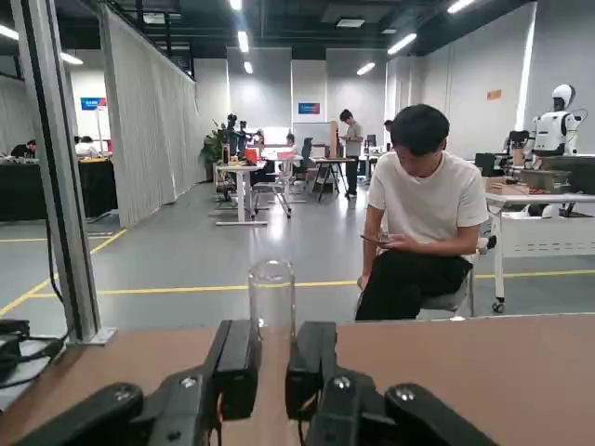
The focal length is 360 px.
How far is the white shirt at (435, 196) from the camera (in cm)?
140.9
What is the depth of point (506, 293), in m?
2.553
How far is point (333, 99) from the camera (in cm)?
654.3
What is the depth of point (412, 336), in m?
0.628
